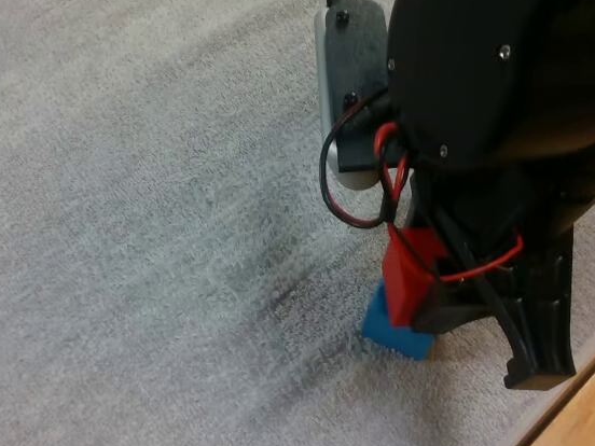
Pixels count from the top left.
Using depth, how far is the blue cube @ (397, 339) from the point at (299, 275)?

6.1 cm

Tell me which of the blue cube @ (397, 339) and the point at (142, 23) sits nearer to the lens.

the blue cube @ (397, 339)

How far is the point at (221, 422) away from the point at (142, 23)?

23.9 cm

